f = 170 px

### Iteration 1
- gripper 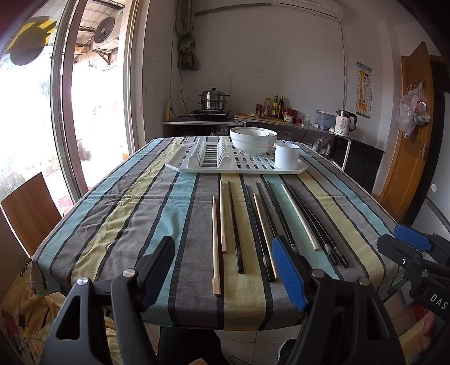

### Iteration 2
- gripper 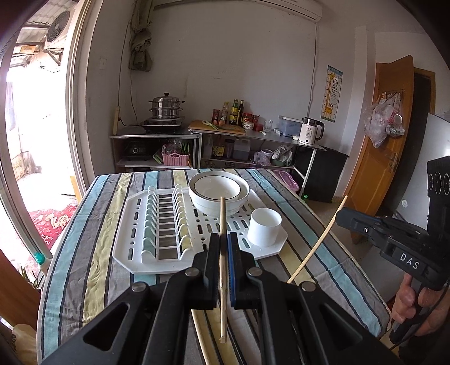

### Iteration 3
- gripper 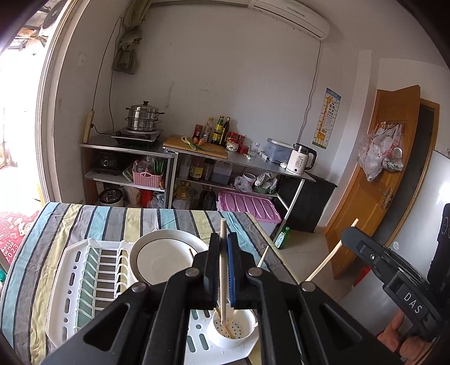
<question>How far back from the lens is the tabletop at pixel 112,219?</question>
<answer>roughly 409 mm</answer>
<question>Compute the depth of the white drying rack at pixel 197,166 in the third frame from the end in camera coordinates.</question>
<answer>roughly 427 mm</answer>
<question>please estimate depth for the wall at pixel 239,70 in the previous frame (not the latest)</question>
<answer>roughly 1345 mm</answer>
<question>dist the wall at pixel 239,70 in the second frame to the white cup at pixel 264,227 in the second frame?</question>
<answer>roughly 1600 mm</answer>
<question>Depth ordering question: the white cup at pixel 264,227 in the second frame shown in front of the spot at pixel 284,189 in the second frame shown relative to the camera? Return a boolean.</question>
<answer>true</answer>
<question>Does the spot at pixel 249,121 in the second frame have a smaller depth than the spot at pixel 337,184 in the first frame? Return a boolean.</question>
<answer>false</answer>
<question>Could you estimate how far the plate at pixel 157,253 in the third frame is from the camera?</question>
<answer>roughly 297 mm</answer>
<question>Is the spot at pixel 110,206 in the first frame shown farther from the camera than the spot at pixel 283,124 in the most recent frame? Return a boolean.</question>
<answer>false</answer>
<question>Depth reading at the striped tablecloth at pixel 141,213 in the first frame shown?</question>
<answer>roughly 275 mm</answer>
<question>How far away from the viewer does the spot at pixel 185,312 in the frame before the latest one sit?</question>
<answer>roughly 58 mm</answer>
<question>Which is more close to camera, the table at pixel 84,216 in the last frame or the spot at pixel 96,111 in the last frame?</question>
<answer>the table at pixel 84,216 in the last frame</answer>
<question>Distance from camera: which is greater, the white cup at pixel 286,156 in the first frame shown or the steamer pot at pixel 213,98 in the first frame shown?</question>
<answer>the steamer pot</answer>
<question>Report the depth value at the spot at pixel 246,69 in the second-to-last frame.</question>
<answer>roughly 1339 mm</answer>
